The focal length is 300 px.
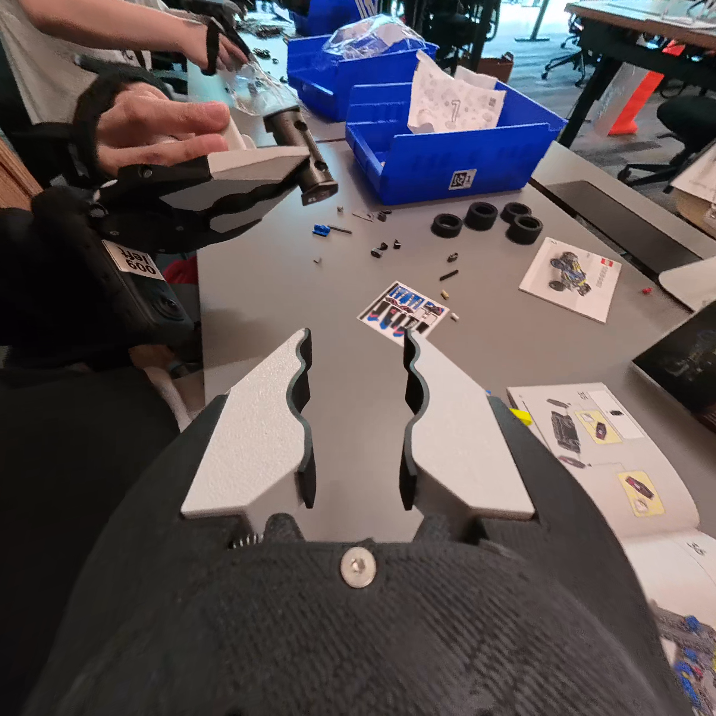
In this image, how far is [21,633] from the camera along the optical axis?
0.496 feet

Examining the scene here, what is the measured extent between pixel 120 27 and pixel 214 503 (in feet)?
3.414

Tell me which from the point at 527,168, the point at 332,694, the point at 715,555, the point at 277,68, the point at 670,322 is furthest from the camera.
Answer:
the point at 277,68

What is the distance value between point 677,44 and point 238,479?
7.729ft

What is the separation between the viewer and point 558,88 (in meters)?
3.136

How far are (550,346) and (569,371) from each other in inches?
1.35

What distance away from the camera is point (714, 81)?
115.3cm

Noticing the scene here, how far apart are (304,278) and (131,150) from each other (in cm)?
21.2

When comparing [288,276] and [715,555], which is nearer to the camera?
[715,555]

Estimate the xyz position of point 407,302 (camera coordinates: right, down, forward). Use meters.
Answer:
(0.061, -0.068, 0.370)

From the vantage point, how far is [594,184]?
55.6 centimetres

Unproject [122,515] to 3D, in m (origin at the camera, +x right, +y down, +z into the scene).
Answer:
(-0.047, 0.032, 0.060)

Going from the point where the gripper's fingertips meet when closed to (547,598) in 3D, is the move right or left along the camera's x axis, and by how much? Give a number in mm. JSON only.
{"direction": "right", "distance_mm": 29}

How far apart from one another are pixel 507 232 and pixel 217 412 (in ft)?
1.652

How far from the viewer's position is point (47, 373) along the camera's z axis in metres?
0.248

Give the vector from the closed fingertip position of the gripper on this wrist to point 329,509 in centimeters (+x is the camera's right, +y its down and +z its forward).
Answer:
(-2.2, 13.5, 8.6)

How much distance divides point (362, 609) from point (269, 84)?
923 mm

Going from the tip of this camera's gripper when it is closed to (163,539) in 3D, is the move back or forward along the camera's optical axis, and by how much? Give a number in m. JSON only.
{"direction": "back", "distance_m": 0.096}

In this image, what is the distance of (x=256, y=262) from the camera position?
15.88 inches

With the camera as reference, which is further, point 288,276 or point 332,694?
point 288,276

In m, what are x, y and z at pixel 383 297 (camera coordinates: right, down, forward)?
(0.032, -0.076, 0.374)

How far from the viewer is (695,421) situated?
292mm

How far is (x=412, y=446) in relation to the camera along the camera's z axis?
7.5cm

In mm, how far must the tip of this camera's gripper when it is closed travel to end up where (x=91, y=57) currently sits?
295

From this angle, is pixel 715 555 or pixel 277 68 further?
pixel 277 68

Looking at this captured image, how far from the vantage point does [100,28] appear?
0.632 metres

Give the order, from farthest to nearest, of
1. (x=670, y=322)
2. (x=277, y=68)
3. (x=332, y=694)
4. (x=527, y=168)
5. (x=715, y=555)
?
(x=277, y=68) → (x=527, y=168) → (x=670, y=322) → (x=715, y=555) → (x=332, y=694)
